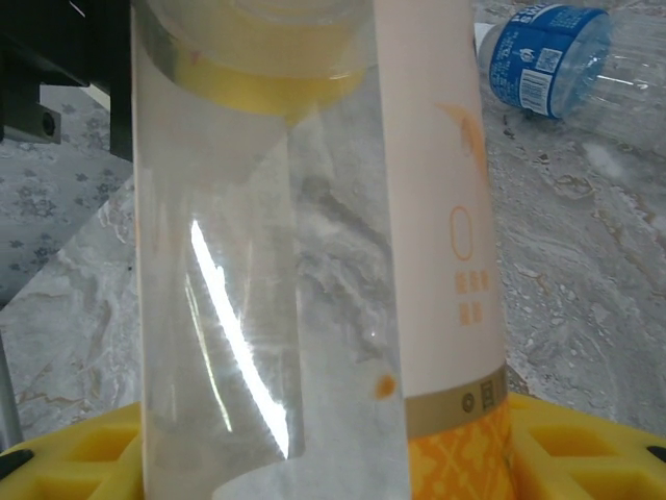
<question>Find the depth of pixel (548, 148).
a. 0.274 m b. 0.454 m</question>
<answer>a</answer>
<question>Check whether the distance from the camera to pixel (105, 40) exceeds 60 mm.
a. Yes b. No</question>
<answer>a</answer>
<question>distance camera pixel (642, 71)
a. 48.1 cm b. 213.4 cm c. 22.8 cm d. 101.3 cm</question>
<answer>c</answer>
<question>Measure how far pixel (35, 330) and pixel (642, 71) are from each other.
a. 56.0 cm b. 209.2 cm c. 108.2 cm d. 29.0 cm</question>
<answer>a</answer>
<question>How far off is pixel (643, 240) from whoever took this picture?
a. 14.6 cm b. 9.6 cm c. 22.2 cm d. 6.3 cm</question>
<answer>c</answer>
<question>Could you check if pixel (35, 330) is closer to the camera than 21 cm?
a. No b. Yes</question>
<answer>a</answer>
